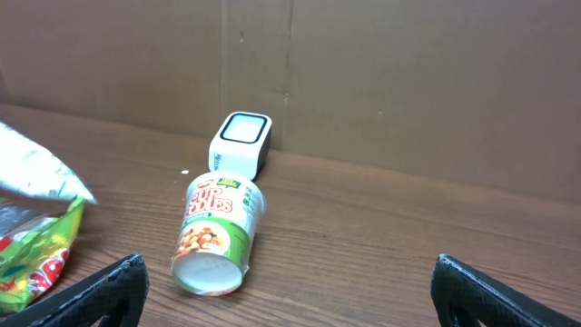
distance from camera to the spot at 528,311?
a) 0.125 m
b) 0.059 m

b)

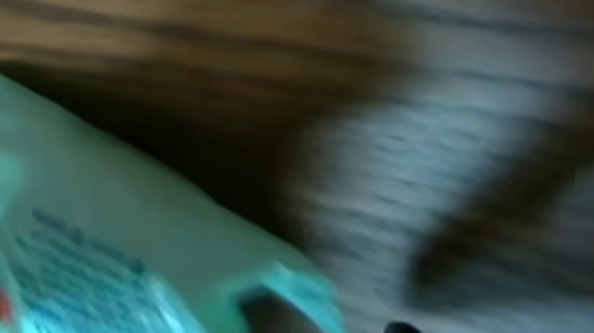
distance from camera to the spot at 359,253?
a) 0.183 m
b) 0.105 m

b)

